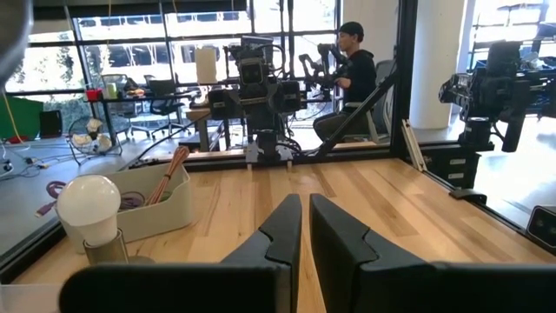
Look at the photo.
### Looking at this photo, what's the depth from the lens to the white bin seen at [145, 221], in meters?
It's about 0.426 m away.

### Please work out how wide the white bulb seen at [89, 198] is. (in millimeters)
Roughly 70 mm.

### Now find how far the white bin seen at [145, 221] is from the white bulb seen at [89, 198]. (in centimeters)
14.5 cm or so.

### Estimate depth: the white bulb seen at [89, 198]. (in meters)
About 0.291 m.

